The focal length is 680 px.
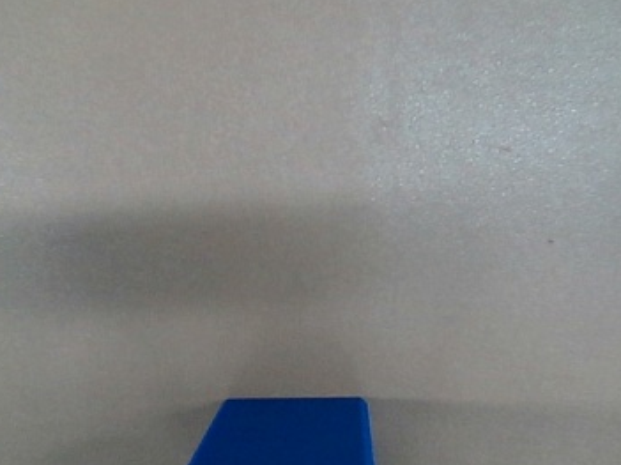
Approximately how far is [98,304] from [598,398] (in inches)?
6.18

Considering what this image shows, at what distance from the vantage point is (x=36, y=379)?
0.213 metres

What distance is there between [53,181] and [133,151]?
26 millimetres

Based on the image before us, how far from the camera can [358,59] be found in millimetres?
201

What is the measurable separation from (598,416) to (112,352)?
152 mm

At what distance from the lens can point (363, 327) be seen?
0.207 m

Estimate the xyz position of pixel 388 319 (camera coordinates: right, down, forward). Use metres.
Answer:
(0.024, 0.027, 0.206)

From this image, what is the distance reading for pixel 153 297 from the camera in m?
0.209

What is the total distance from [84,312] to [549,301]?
142mm

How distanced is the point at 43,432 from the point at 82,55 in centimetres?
11.8

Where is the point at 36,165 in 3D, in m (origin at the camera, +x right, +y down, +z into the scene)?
(-0.082, -0.020, 0.208)

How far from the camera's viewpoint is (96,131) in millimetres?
206

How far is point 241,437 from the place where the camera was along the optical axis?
0.175 metres

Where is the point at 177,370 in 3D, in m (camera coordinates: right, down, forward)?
(-0.041, 0.043, 0.211)

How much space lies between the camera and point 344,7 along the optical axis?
0.655ft

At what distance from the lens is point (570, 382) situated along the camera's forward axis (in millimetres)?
205

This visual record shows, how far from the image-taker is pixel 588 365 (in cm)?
20.4
